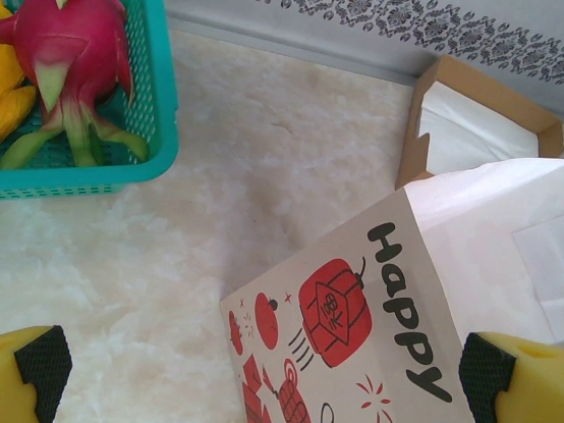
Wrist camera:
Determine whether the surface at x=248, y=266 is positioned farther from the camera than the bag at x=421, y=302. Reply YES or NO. YES
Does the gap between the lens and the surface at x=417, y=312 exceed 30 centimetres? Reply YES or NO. NO
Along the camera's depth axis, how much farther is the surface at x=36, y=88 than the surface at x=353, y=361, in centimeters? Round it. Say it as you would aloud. sixteen centimetres
